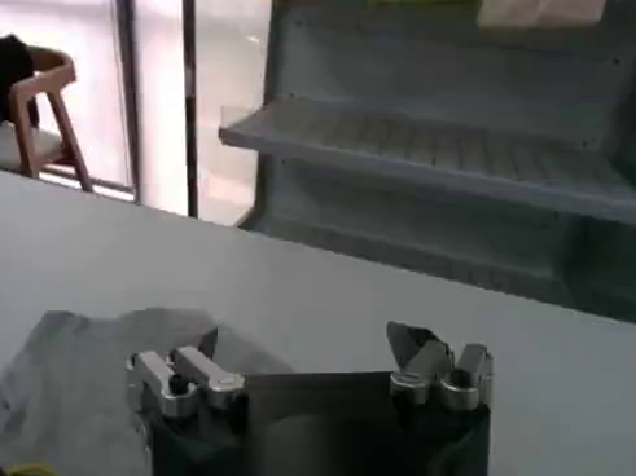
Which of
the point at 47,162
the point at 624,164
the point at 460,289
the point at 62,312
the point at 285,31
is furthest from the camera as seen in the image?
the point at 47,162

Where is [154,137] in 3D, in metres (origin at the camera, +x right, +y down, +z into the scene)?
(-0.678, -0.415, 1.749)

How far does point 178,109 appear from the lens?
1.66 metres

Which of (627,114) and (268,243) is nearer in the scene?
(268,243)

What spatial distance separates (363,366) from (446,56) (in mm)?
1058

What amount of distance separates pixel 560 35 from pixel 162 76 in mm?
1312

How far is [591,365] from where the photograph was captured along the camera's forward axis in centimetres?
31.4

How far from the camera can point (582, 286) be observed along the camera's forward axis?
1.22m

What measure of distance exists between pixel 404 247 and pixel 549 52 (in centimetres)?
62.7

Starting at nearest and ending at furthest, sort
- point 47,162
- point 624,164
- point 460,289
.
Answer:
point 460,289
point 624,164
point 47,162

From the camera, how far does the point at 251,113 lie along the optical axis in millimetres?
1095

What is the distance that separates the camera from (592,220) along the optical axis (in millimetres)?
1152

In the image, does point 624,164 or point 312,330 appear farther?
point 624,164

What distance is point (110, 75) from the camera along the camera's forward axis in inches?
67.14

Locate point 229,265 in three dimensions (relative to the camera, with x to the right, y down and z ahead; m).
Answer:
(-0.077, 0.024, 0.371)

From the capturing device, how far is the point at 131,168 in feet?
6.01

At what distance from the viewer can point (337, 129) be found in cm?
103.8

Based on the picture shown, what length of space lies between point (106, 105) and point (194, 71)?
3.806 feet

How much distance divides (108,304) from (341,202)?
1089mm

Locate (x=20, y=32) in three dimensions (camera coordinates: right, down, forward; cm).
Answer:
(-126.0, -86.7, 174.5)

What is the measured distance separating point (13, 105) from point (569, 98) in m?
1.52

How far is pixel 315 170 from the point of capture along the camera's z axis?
4.394ft

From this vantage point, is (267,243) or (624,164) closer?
(267,243)
